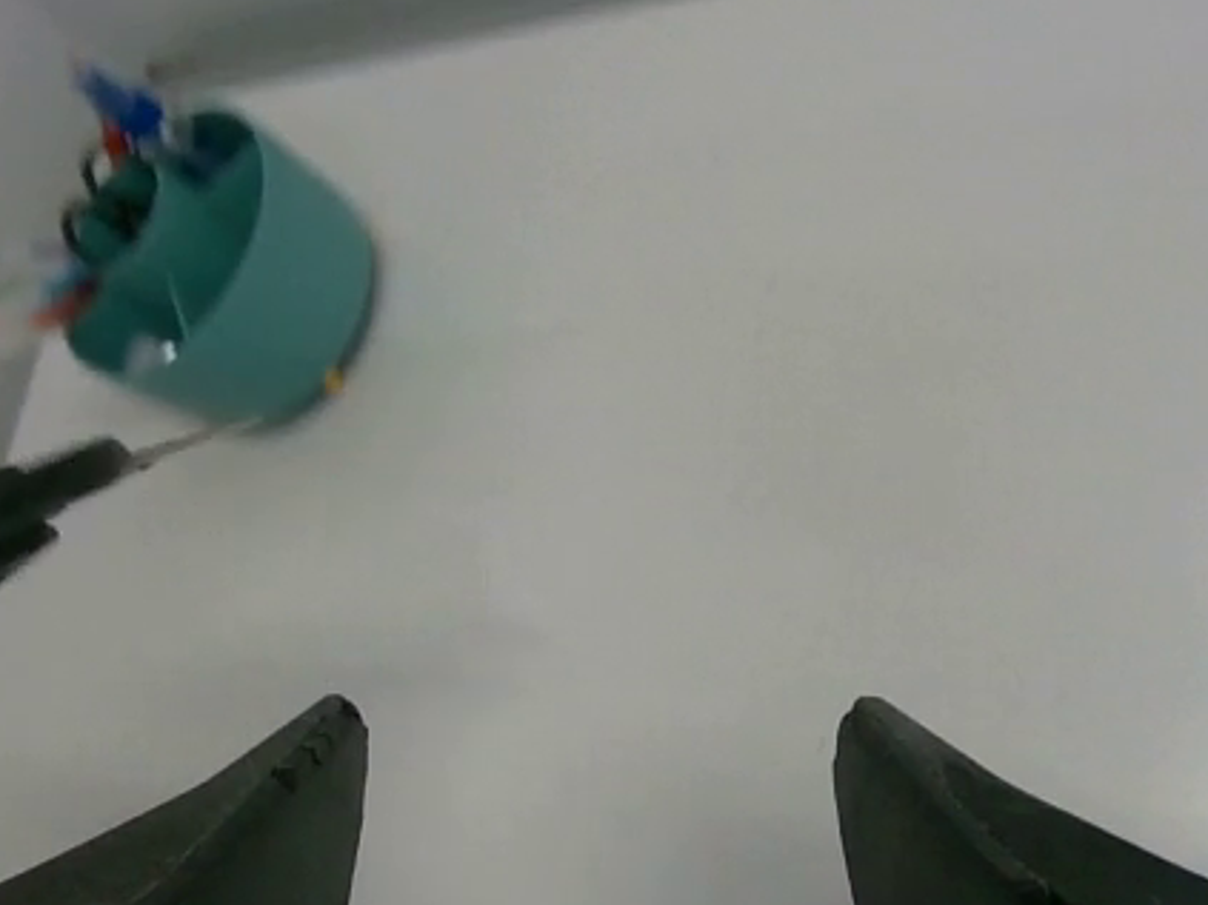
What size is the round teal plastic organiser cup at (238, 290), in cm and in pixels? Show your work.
Actual size ≈ 13.1 cm
Edge pixels: (174, 402), (308, 169)
Size in pixels = √((308 - 174)² + (402 - 169)²) = 269 px
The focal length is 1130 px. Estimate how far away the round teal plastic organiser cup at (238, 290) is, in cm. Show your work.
Depth = focal length · actual size / size in pixels = 1130 · 13.1 / 269 = 55.0 cm
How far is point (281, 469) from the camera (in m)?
0.604
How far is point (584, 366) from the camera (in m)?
0.521
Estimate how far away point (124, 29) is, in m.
0.821
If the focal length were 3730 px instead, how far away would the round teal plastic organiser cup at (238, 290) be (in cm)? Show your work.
Depth = focal length · actual size / size in pixels = 3730 · 13.1 / 269 = 181.6 cm
